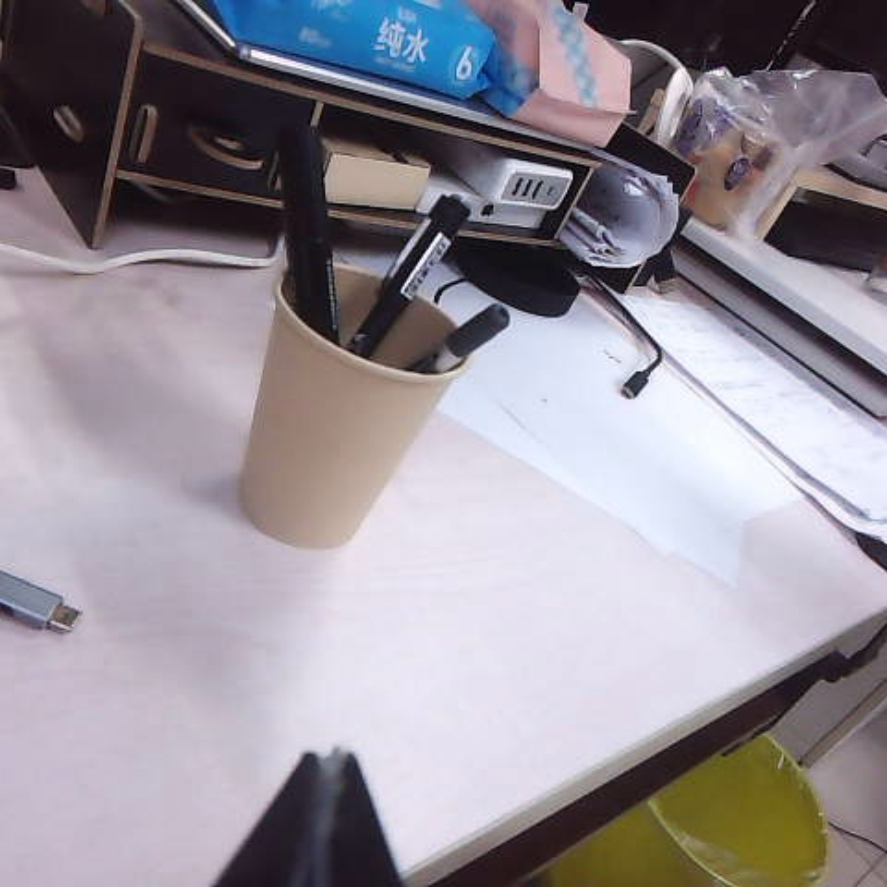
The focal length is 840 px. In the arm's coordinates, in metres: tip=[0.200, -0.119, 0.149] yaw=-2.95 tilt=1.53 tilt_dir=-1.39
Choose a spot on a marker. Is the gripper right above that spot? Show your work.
Marker: pixel (309, 230)
Where the gripper would land: below the picture
Error right in the picture ≈ -0.025 m
Error up in the picture ≈ 0.222 m
Picture right, in the arm's axes = (cos(yaw), sin(yaw)) = (cos(-2.95), sin(-2.95)) = (-0.982, -0.190)
Picture up, in the arm's axes = (-sin(yaw), cos(yaw)) = (0.190, -0.982)
Move = error right × picture right + error up × picture up = -0.025 × (-0.982, -0.190) + 0.222 × (0.190, -0.982) = (0.067, -0.213) m
New position = tip + move = (0.200, -0.119) + (0.067, -0.213) = (0.267, -0.332) m
Length of the move = √(0.067² + (-0.213)²) = 0.223 m
Lined up (within 0.02 m)? 0.223 ≥ 0.02, so no
